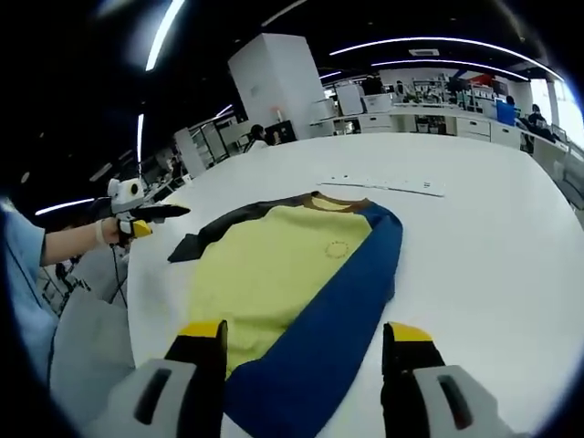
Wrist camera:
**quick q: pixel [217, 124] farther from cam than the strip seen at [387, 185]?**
Yes.

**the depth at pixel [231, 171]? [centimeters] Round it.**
105 cm.

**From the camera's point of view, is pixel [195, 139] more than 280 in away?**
No.

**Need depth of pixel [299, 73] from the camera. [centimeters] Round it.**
219 cm.

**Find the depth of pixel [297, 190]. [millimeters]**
486 mm.

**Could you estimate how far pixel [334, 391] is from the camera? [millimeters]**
119 mm.

